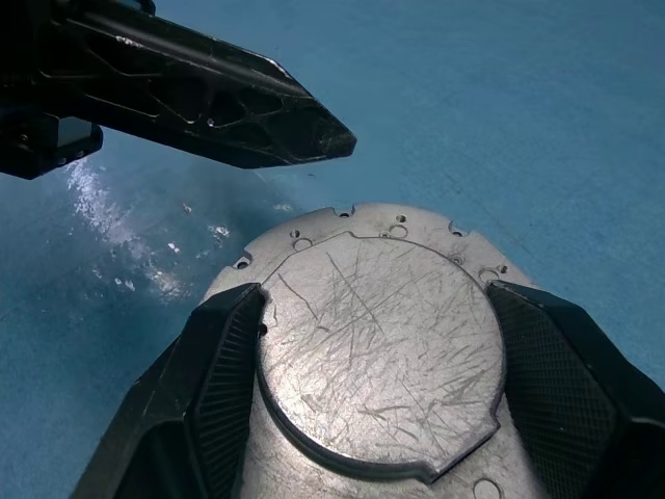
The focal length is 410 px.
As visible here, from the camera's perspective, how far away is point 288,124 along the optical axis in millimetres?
106

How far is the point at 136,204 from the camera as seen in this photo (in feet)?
0.584

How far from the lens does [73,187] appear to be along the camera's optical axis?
0.189 m

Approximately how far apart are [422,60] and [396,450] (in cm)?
23.4

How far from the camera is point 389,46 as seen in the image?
0.845 feet

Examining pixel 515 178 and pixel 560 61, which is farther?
pixel 560 61

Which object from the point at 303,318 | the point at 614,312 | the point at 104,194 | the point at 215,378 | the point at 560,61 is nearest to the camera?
the point at 215,378

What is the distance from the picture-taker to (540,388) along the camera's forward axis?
0.248ft

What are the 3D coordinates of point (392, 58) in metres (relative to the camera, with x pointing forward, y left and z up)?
(0.249, -0.039, 0.116)

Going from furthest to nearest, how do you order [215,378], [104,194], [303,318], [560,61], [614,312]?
[560,61] → [104,194] → [614,312] → [303,318] → [215,378]

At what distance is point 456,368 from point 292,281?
0.043 meters

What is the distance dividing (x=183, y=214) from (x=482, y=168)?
13.6cm

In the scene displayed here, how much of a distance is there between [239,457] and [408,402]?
0.115ft

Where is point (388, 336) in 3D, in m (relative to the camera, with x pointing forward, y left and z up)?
(0.090, -0.013, -0.019)

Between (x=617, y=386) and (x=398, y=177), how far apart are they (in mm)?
138

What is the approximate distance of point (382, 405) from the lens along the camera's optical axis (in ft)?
0.267

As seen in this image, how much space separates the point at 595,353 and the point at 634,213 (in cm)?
14.2

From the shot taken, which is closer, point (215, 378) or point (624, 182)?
point (215, 378)

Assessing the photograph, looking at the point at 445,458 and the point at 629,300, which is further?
the point at 629,300

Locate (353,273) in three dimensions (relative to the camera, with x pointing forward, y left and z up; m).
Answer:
(0.102, -0.006, -0.006)

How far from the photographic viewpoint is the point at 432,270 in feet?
0.332

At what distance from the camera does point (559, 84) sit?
239 millimetres

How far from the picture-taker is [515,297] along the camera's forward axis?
0.286 ft
